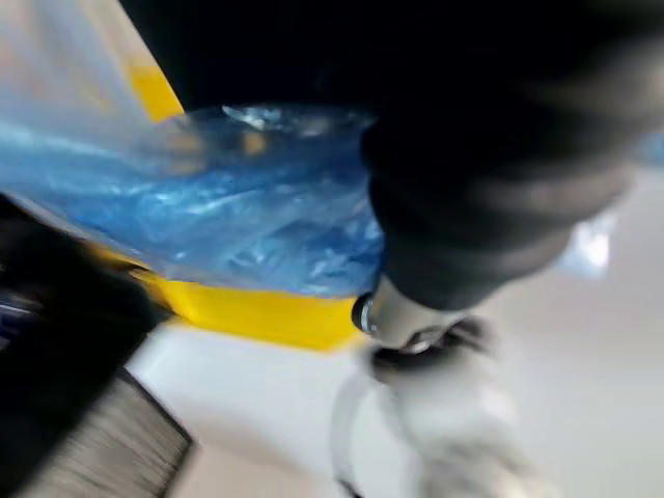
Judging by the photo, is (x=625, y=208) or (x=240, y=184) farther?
(x=625, y=208)

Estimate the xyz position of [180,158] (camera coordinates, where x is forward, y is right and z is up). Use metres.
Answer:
(0.102, -0.049, 0.034)

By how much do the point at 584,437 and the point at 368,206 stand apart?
67.6 centimetres

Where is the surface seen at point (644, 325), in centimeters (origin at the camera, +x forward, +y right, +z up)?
(36.0, 34.1, -6.4)

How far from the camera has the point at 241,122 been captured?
0.302 ft

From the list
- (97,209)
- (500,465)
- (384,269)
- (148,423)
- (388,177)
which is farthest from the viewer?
(148,423)

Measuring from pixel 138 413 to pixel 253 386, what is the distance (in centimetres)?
35.8

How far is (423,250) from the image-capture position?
0.225 ft

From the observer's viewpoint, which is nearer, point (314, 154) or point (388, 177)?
point (388, 177)

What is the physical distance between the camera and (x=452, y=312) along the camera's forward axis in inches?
3.34

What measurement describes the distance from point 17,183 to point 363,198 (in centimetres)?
12.1

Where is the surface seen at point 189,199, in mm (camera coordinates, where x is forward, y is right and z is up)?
(108, -50, 23)

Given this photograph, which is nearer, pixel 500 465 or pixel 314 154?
pixel 314 154

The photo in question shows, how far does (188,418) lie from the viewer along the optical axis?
1.01 m

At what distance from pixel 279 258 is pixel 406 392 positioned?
143 millimetres

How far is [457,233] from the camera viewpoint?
6.1 centimetres

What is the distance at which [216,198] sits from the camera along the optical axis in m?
0.11

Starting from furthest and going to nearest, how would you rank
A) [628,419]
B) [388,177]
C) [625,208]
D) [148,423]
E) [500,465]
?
[148,423] > [628,419] > [625,208] > [500,465] > [388,177]

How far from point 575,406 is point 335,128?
1.957 ft

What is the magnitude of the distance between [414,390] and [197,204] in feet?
0.55

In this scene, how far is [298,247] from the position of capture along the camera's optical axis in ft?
0.35

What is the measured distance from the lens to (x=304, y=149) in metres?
0.09

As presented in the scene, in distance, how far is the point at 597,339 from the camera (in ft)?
1.29
